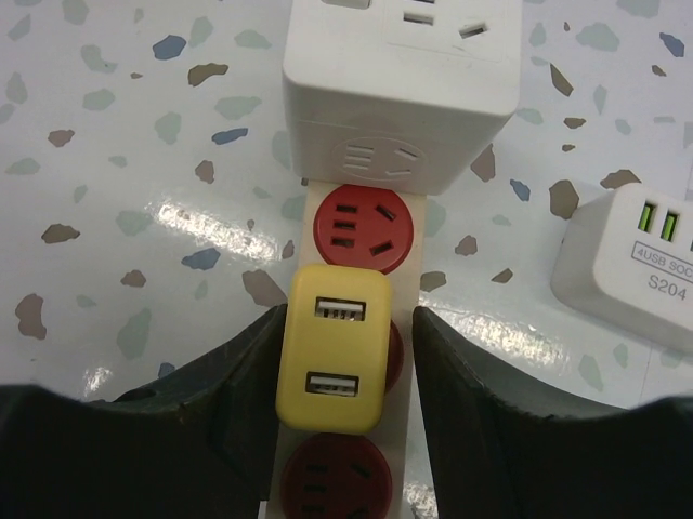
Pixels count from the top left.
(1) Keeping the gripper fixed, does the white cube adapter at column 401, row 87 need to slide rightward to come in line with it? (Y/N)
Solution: N
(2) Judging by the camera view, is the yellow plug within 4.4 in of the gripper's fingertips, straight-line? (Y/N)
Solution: Y
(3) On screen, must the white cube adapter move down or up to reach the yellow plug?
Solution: Down
